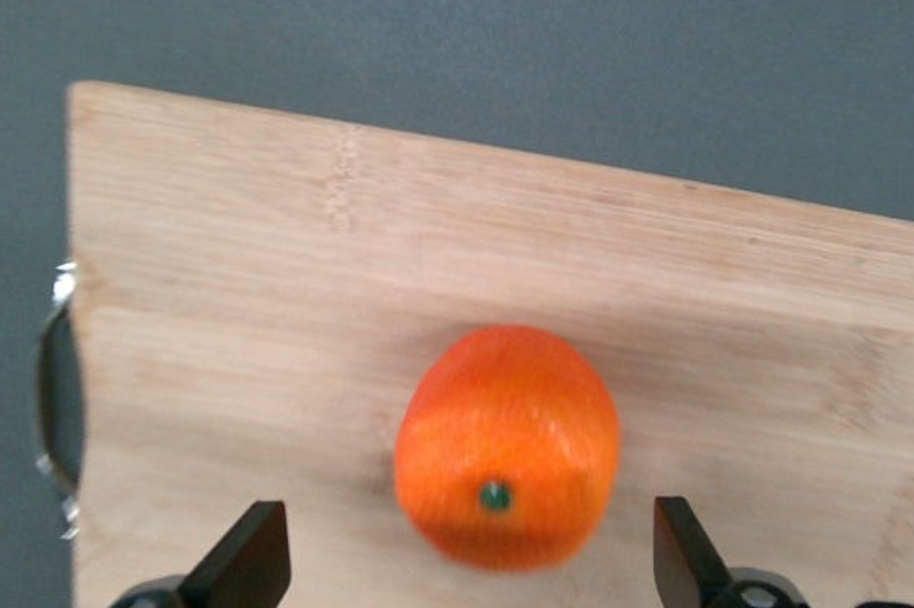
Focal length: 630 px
(1) how far to strafe and how far to raise or lower to aim at the orange
Solution: right 0.8 cm, up 2.1 cm
(2) Compute the lateral displacement of the cutting board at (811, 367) from the center of the fingertips.
Solution: right 11.1 cm
(3) Would moving the gripper 7 cm in its pointing direction leave it still before the cutting board?
Solution: no
(4) Please tell me how far I should go up or down in the tool frame to center on the cutting board.
Solution: up 3.6 cm
(5) Estimate how far from the lens the orange is.
Solution: 16.5 cm
